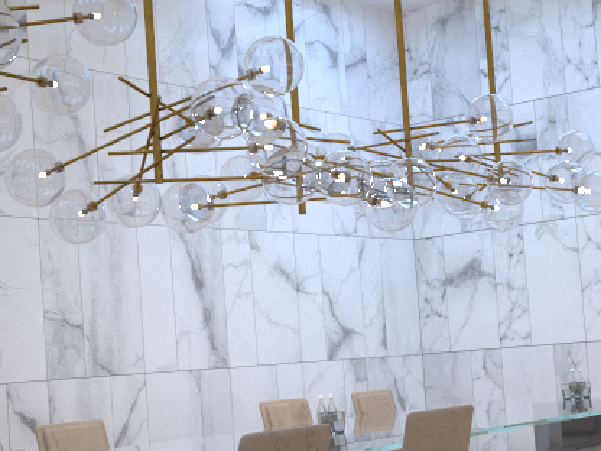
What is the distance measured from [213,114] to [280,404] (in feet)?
11.7

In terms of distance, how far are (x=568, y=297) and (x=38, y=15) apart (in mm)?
5750

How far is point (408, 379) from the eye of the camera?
44.4ft

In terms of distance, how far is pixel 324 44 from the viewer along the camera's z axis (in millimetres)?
13143

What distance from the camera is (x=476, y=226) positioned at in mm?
13412

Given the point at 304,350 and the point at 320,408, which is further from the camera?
the point at 304,350

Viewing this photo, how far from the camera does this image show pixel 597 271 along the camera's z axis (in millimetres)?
12464

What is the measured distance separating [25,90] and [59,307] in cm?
170

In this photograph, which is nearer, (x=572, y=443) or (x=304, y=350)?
(x=572, y=443)

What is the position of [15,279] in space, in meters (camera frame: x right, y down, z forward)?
(-2.14, 0.42, 9.90)

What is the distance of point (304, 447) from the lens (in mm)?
4710

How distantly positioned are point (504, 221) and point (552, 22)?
18.0 feet

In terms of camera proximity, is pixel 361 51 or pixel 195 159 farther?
pixel 361 51

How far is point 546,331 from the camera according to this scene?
12.8 metres

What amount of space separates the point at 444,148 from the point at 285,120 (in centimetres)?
236

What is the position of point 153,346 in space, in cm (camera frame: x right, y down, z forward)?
(-122, 102, 1087)

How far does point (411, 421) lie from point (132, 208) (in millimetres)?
2158

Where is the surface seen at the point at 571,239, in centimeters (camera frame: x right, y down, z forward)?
(271, 13, 1267)

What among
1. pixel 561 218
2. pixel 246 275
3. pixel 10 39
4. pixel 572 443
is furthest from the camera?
pixel 561 218

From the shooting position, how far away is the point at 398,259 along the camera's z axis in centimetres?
1367

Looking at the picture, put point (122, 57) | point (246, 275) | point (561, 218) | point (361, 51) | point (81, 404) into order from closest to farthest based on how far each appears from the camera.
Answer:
1. point (81, 404)
2. point (122, 57)
3. point (246, 275)
4. point (561, 218)
5. point (361, 51)

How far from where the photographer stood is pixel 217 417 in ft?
37.2

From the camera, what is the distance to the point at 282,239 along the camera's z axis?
40.3 feet
